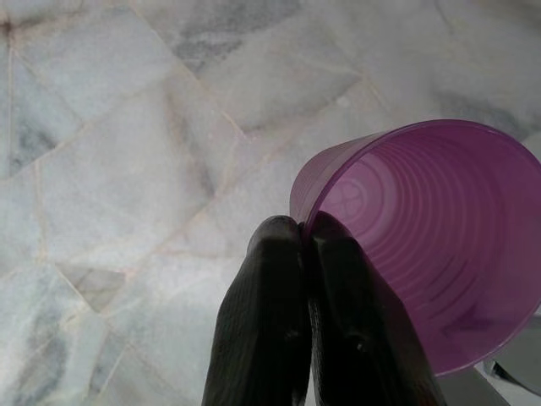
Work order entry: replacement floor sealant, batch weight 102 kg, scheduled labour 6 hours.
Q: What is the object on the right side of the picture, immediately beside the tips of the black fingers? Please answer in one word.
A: Cup
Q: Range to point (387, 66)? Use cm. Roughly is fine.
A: 66
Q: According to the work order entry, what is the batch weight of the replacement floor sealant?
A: The batch weight is 102 kg.
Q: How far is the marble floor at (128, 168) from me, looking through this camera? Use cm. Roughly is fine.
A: 68
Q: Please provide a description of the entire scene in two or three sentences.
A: A black two-fingered gripper extends from the bottom of the picture and pinches the rim of a translucent purple cup, whose open mouth faces the camera. Beneath it lies a pale grey and white stone floor made of irregular pieces with thin, tan seams. Part of a grey and black object is visible at the lower right edge.
